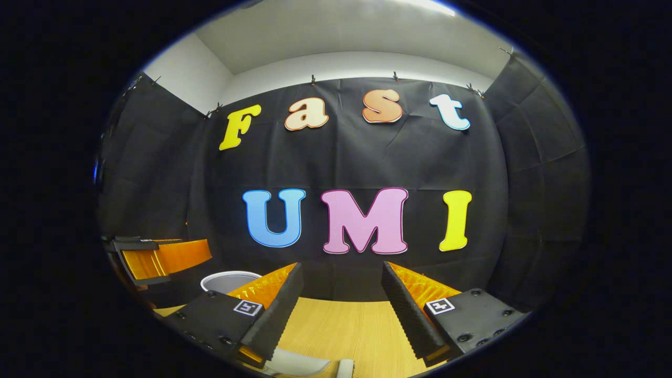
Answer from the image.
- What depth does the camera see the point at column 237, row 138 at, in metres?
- Approximately 0.743 metres
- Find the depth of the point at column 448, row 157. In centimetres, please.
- Approximately 58.9 centimetres
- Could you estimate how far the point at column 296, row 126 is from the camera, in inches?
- Approximately 27.7 inches
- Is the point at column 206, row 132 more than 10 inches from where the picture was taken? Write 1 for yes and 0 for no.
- 1
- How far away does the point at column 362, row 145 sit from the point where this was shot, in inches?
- Approximately 25.5 inches
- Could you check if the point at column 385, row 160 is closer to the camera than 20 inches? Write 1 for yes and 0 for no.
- 0
